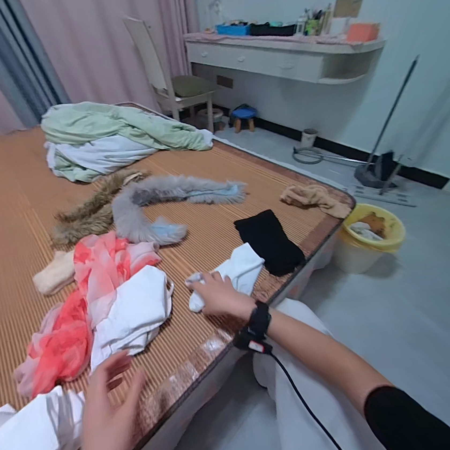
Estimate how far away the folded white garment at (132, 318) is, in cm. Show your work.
Edge pixels: (162, 270), (91, 371)
Physical size: about 28.4 cm
Apparent size = sqrt((162 - 91)^2 + (371 - 270)^2) = 123 px
Focal length: about 210 px
Depth = focal length * physical size / apparent size = 210 * 28.4 / 123 = 48.5 cm
